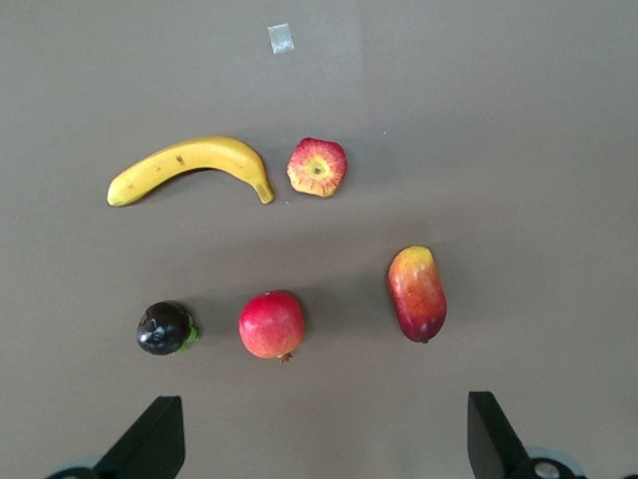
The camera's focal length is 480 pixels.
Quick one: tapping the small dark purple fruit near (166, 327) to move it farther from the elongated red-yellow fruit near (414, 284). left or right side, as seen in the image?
right
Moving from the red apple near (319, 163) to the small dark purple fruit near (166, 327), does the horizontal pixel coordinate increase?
no
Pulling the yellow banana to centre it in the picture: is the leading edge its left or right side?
right
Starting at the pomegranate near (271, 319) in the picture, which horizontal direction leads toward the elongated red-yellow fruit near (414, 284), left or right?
right
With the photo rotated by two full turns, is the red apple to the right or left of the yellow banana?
right
